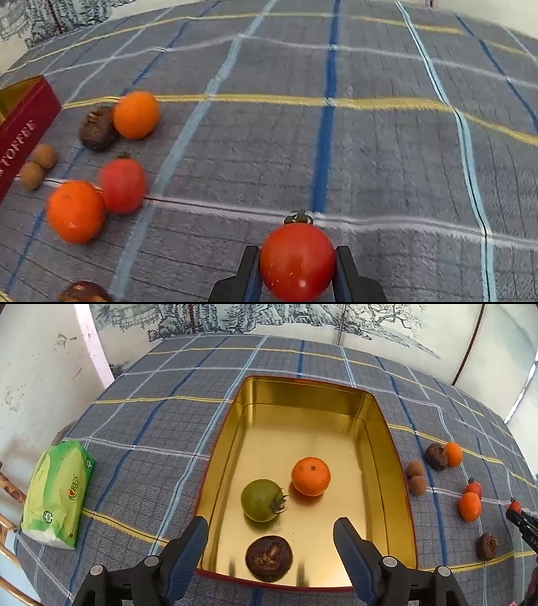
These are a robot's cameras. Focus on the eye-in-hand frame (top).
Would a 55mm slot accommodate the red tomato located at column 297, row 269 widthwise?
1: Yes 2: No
1
